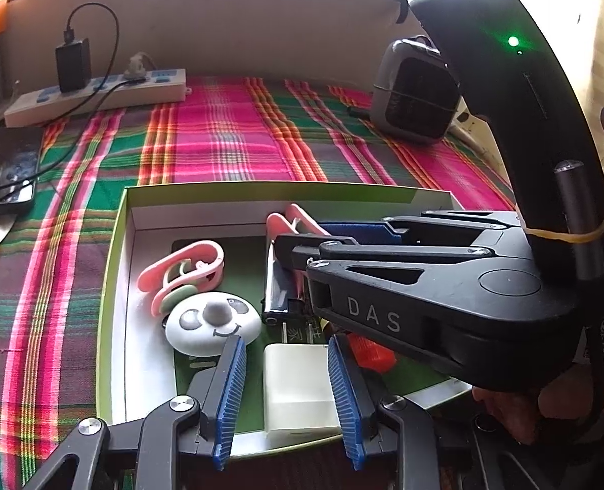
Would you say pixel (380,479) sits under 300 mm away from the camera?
Yes
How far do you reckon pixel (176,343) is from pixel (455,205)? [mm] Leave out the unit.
224
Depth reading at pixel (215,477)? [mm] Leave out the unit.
102
